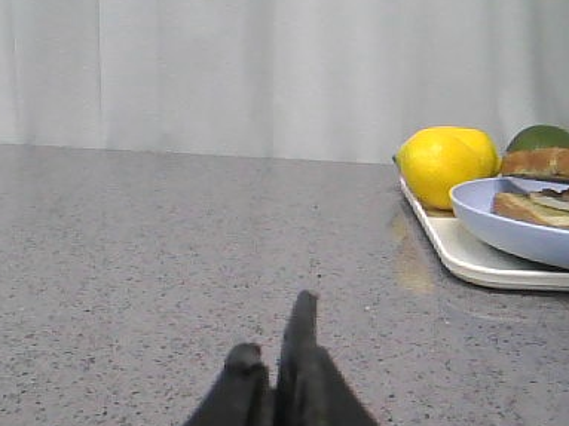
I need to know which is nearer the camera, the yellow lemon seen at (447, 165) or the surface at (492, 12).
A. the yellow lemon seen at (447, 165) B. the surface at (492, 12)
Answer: A
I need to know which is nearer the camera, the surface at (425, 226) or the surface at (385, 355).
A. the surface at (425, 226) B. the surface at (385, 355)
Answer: B
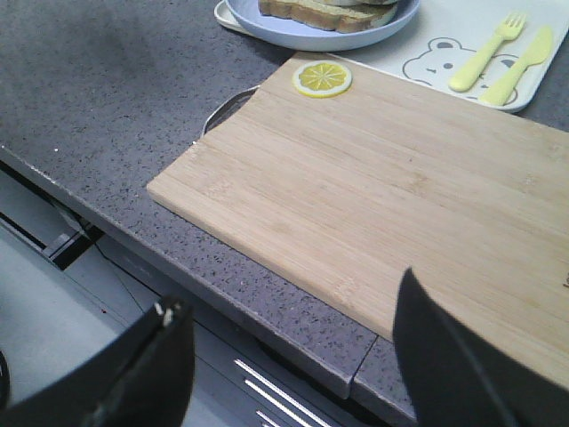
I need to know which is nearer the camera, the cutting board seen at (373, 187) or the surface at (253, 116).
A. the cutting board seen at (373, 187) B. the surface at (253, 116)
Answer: A
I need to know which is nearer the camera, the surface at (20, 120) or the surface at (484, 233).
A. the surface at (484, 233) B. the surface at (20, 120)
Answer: A
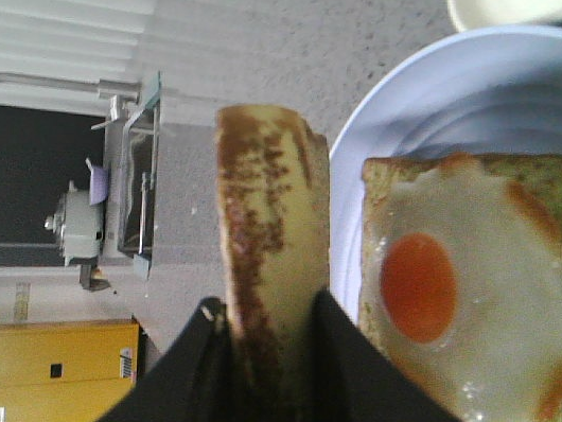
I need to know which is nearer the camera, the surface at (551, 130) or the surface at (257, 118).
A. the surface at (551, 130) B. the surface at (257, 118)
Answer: B
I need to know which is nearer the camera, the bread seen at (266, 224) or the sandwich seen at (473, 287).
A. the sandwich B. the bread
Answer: B
